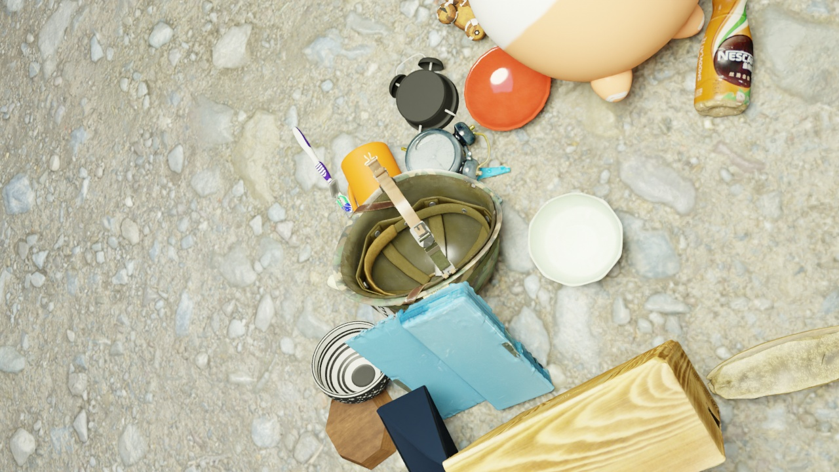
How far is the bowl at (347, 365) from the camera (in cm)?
87.4
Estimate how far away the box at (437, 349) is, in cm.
74.9
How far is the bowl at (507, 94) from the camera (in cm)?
83.4
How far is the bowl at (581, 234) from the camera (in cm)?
76.4
